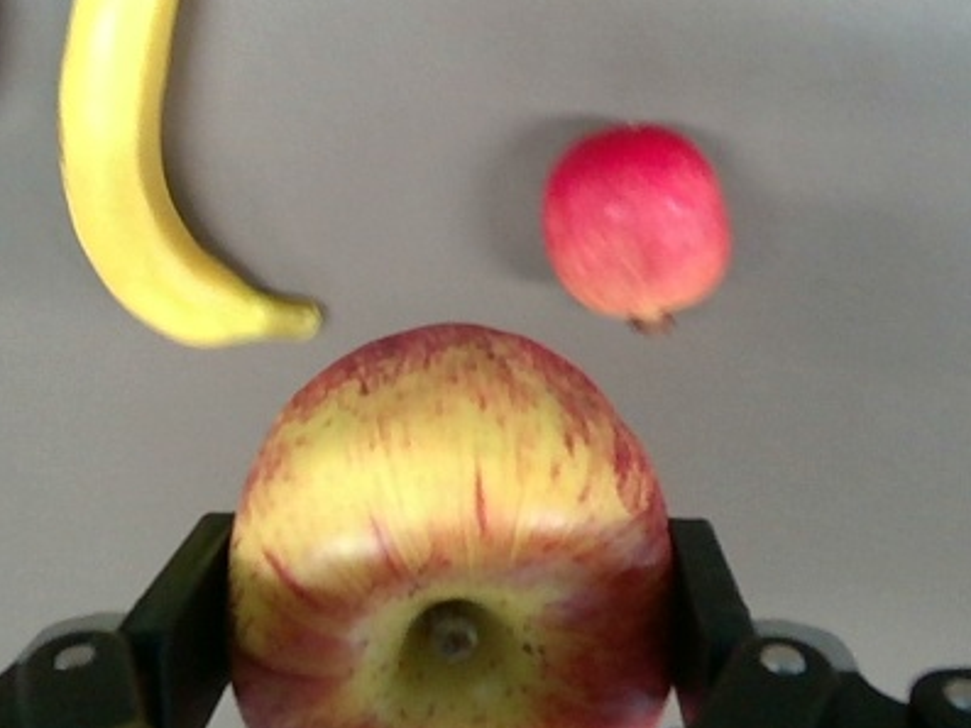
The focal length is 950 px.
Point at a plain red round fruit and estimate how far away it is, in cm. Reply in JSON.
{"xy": [639, 240], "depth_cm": 35.4}
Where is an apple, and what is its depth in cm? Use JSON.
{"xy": [448, 548], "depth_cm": 12.2}
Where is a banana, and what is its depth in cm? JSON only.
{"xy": [150, 260], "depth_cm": 39.2}
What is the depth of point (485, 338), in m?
0.149
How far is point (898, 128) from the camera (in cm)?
41.6
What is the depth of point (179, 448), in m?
0.455
